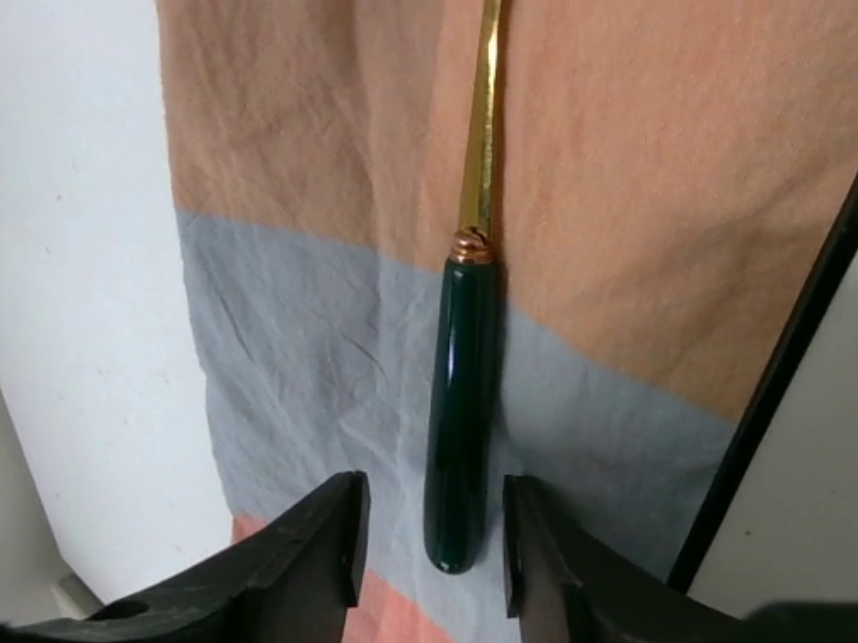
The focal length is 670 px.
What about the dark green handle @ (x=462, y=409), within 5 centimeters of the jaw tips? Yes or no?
yes

